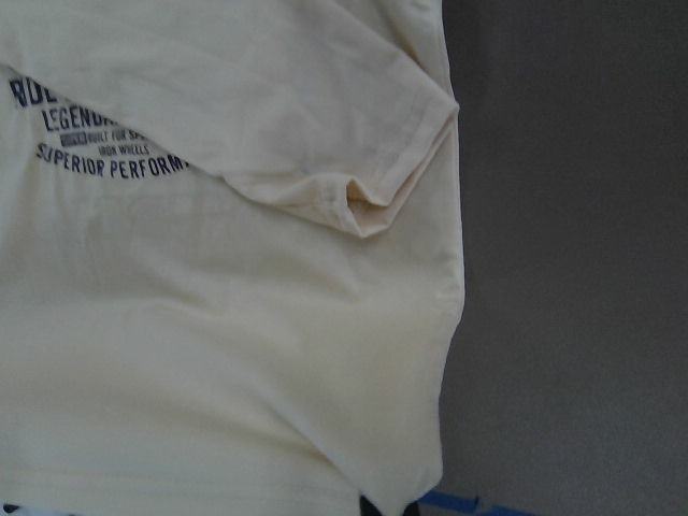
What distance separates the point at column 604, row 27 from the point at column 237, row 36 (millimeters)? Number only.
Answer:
165
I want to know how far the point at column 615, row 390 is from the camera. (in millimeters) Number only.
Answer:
246
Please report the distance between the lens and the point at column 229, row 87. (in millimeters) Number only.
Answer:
246
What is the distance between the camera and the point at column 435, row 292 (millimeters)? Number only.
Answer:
236
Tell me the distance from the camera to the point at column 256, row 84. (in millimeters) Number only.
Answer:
243
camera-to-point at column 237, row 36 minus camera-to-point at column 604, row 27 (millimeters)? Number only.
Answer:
39
